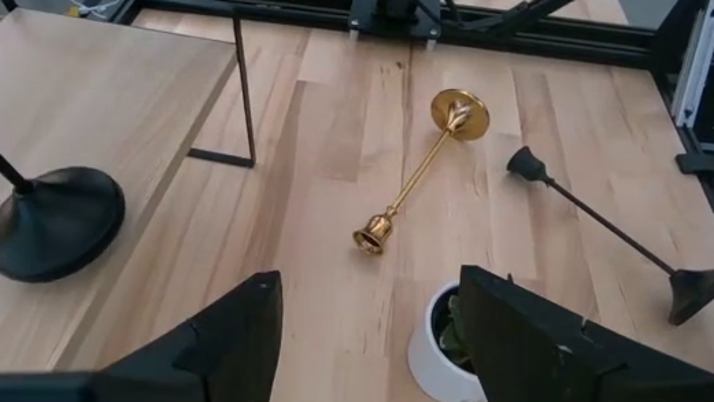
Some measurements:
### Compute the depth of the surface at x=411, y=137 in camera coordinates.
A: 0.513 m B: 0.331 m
A

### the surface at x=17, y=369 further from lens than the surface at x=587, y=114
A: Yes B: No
B

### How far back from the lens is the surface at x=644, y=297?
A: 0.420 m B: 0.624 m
A

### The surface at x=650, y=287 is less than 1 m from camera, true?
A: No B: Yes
B

